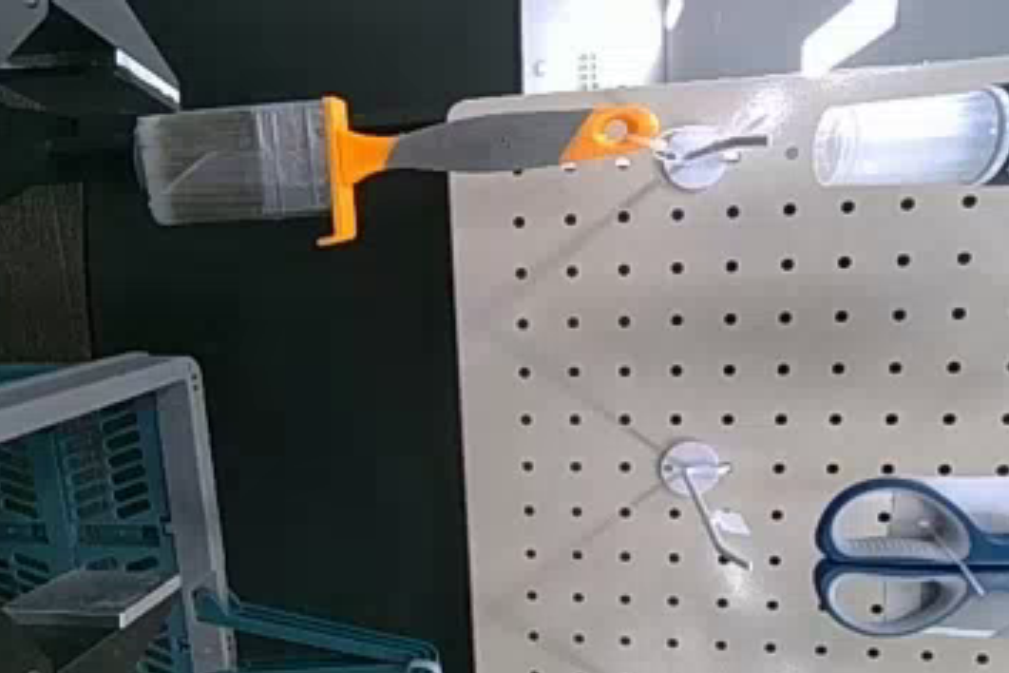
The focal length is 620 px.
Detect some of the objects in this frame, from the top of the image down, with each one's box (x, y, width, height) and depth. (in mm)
orange and gray paintbrush: [137, 97, 521, 148], 273 mm
white hook: [661, 442, 91, 128], 356 mm

